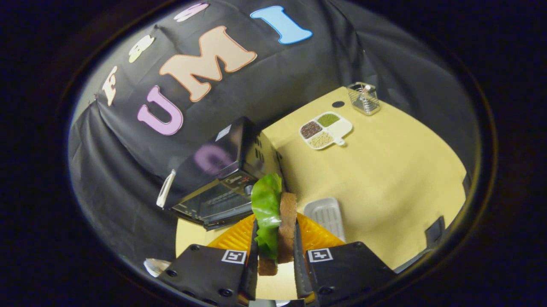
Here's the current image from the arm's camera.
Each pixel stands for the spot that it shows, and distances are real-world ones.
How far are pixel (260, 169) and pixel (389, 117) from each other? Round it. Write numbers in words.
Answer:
Forty-three centimetres.
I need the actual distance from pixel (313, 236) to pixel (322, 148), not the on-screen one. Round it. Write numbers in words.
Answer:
Thirty-three centimetres.
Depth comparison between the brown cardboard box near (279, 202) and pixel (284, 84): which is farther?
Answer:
Can't see any brown cardboard box.
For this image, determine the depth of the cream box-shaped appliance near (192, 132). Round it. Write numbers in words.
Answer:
Can't see any cream box-shaped appliance.
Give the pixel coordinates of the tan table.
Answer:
(384, 170)
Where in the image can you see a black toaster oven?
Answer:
(218, 174)
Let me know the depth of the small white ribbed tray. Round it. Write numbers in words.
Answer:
Twenty-seven centimetres.
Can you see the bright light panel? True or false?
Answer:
False.
